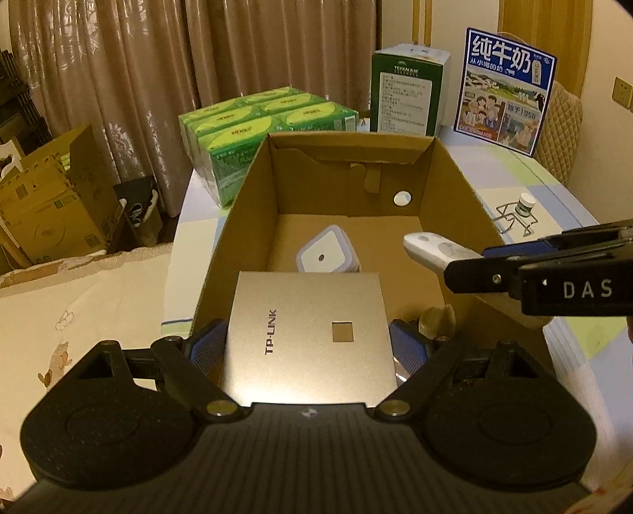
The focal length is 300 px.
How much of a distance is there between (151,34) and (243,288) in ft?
4.673

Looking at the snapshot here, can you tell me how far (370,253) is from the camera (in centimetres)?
36.6

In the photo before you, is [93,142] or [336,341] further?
[93,142]

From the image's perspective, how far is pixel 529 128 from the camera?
521 mm

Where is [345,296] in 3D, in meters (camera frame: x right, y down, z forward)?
(0.020, 0.025, 0.162)

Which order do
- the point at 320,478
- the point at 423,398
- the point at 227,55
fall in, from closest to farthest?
the point at 320,478
the point at 423,398
the point at 227,55

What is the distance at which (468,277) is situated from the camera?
0.138 meters

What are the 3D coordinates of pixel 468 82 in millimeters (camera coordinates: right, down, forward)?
(374, -398, 539)

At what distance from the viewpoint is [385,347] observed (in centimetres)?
14.1

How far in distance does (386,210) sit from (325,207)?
87 mm

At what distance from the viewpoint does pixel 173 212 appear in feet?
5.146

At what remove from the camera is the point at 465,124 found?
0.617m

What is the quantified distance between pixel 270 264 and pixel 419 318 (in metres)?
0.185

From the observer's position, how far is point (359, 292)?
6.45 inches

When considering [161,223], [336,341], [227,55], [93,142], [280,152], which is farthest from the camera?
[161,223]

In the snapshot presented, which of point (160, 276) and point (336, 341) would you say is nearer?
point (336, 341)

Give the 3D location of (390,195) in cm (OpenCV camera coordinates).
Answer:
(10.9, -7.6, 38.6)

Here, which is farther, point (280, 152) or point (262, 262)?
point (280, 152)

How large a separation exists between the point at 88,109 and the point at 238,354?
1.615 metres

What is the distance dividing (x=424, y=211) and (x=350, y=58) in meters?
1.243

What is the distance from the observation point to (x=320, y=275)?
6.79 inches

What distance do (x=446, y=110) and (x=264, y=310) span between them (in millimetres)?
737

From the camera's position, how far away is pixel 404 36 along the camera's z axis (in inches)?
35.88
